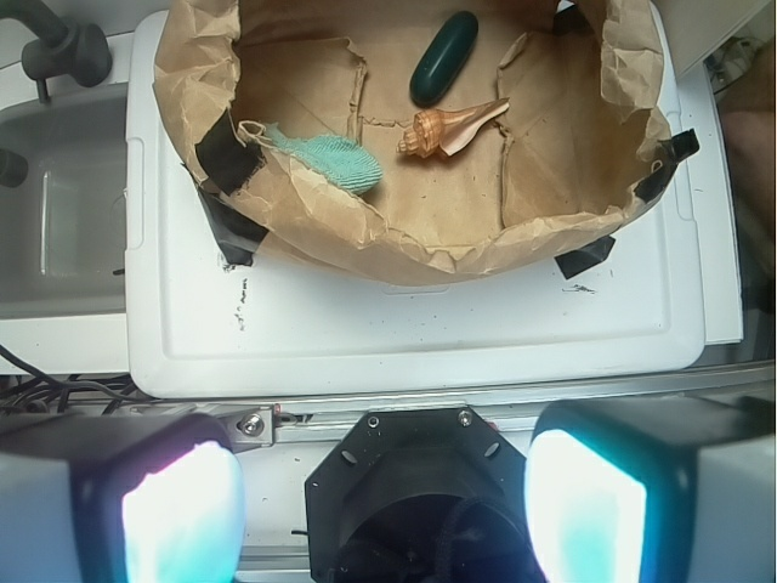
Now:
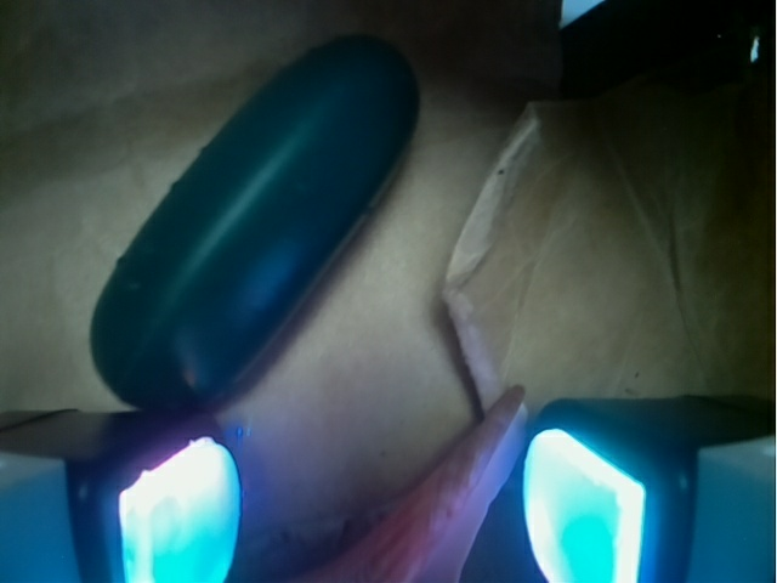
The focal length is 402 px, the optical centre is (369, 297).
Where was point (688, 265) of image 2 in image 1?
[573, 90]
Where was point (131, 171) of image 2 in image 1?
[430, 29]
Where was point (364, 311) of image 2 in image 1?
[477, 78]
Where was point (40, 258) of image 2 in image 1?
[403, 44]
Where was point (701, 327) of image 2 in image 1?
[573, 109]
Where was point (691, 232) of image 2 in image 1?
[576, 80]
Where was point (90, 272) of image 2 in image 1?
[414, 51]
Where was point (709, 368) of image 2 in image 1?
[573, 122]
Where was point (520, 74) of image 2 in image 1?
[539, 27]
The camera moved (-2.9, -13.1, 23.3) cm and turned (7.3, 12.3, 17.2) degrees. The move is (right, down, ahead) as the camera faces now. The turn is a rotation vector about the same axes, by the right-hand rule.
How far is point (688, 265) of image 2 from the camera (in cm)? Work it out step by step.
Same point in image 1: (573, 90)
Lens distortion: too large to triangulate
Depth ≈ 8.0 cm
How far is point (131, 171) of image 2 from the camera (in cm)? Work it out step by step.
Same point in image 1: (430, 29)
Lens distortion: too large to triangulate
Depth ≈ 7.0 cm
